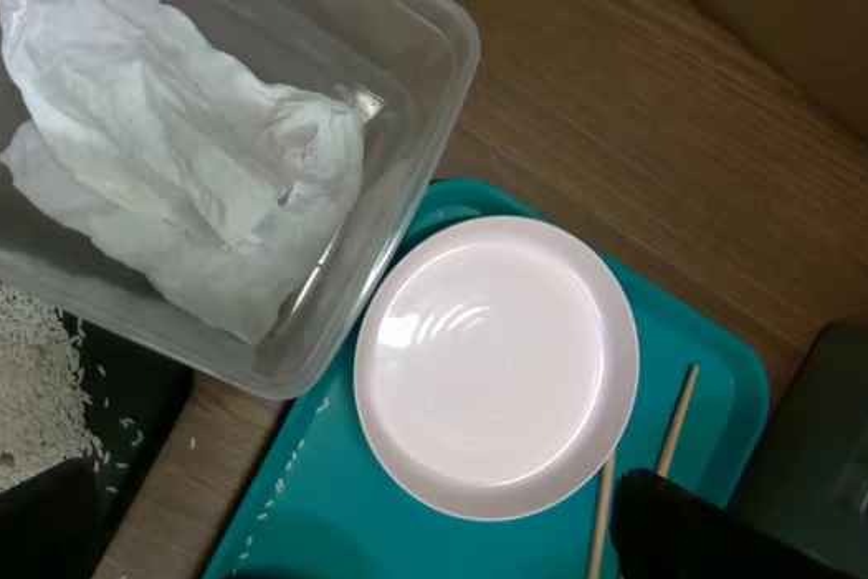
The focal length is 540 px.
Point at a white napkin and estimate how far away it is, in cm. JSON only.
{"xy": [186, 159], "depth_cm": 24.9}
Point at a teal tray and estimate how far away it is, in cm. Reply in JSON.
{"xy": [333, 536], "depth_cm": 33.4}
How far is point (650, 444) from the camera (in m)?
0.375
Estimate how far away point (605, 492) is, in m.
0.368
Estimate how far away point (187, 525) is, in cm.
31.8
